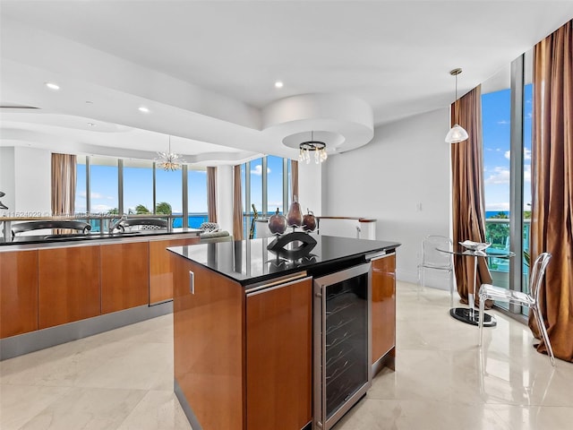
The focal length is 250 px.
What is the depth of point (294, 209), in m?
1.884
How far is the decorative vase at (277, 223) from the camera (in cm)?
181.9
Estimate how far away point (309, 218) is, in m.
1.970
